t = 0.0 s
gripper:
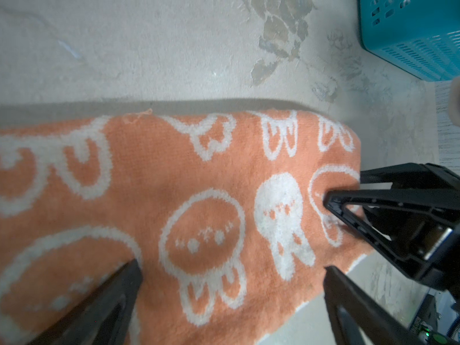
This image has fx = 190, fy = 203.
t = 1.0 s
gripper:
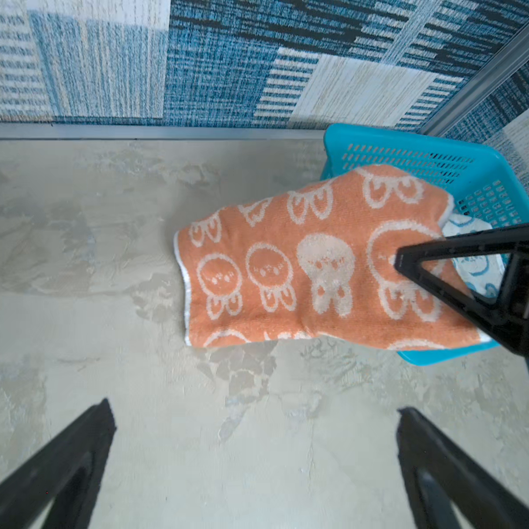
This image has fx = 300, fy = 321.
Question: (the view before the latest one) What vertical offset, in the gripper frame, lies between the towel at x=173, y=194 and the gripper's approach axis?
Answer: 0.032 meters up

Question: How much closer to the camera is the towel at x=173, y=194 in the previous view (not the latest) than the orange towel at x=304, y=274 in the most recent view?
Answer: 0.154 meters

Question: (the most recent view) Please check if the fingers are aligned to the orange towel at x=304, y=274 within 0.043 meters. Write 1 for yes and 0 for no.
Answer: 0

